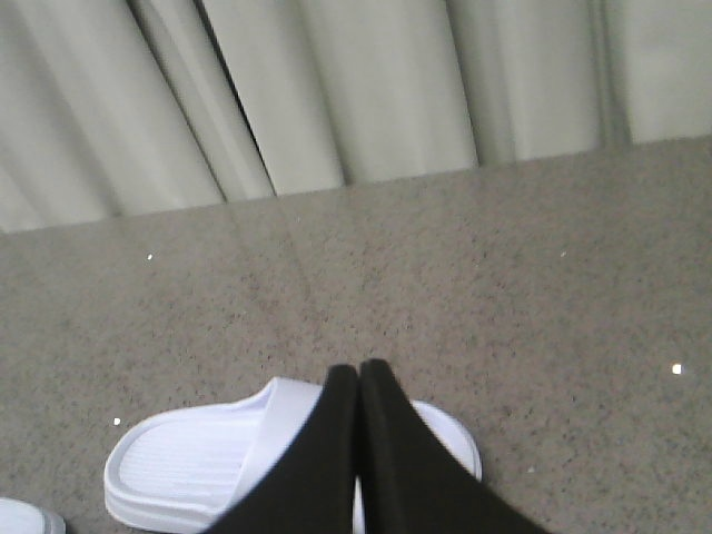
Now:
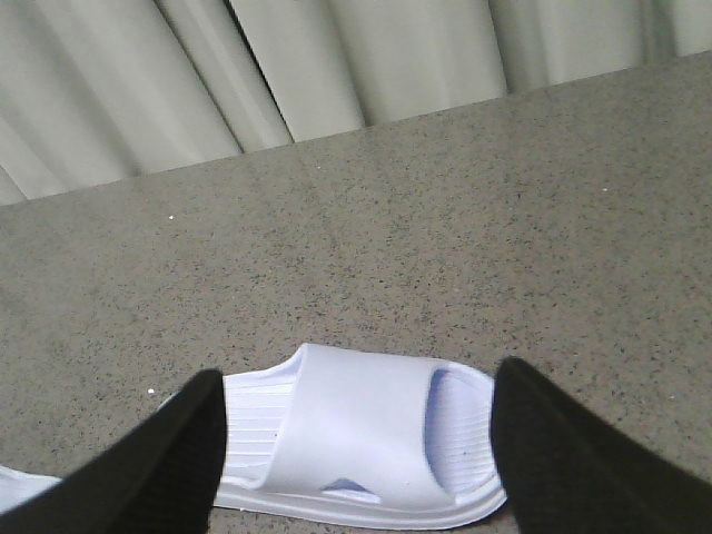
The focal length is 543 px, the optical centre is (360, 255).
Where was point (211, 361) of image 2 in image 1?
[180, 394]
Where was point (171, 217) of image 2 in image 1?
[150, 257]
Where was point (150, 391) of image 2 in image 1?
[116, 420]
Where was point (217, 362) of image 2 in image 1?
[185, 395]
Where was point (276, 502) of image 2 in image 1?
hidden
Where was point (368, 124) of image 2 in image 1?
[348, 183]
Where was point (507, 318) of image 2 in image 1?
[469, 365]
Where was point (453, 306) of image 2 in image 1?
[419, 352]
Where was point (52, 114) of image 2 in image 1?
[43, 151]
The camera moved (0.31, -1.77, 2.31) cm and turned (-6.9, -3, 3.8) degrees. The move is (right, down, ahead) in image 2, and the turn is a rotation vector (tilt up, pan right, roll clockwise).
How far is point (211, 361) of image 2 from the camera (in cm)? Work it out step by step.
In image 1: (180, 394)
Lens distortion: small
Without the rotation = (180, 394) rotated by (6.9, 3, -3.8) degrees = (222, 335)
Shift in y = 335 - 361 = -26 px
Pixels from centre = 335 - 255 = 80 px
Depth = (focal length · move down - pixels from centre · move ahead) / shift = (543 · (-1.77) - 80 · 2.31) / (-26) = (-961.11 - 184.8) / (-26) = -1145.91 / (-26) = 44.1 cm
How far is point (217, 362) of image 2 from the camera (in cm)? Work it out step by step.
In image 1: (185, 395)
Lens distortion: small
Without the rotation = (185, 395) rotated by (6.9, 3, -3.8) degrees = (227, 335)
Shift in y = 335 - 362 = -27 px
Pixels from centre = 335 - 255 = 80 px
Depth = (focal length · move down - pixels from centre · move ahead) / shift = (543 · (-1.77) - 80 · 2.31) / (-27) = (-961.11 - 184.8) / (-27) = -1145.91 / (-27) = 42.4 cm
